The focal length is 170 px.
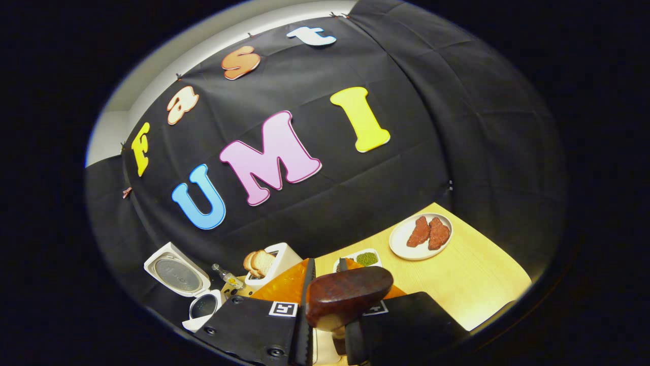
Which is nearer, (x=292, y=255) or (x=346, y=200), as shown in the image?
(x=292, y=255)

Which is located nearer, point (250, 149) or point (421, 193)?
point (250, 149)

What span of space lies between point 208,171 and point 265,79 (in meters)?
0.52

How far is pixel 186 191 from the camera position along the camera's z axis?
1.853ft

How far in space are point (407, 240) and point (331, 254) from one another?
29.4 cm

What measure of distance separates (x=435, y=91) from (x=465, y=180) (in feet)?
1.61

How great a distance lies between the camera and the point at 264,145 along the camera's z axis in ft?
1.91

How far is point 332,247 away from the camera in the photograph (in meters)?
0.69

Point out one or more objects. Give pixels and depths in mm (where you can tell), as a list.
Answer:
- spoon [348, 294]
- cooker [192, 290]
- tray [363, 257]: 472 mm
- holder [286, 260]: 457 mm

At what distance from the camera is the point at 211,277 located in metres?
0.65

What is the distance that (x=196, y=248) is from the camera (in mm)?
613

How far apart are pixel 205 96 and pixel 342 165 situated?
2.474 ft

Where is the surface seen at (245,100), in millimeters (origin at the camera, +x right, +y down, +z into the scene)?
(-338, -412, 529)

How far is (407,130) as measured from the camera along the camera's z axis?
603 mm

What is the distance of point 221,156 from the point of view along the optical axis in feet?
1.88

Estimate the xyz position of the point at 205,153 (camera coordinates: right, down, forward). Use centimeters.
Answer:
(-52.9, -16.6, 55.8)

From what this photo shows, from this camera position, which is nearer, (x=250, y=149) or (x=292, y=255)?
(x=292, y=255)

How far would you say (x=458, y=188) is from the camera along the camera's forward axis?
62.6 cm
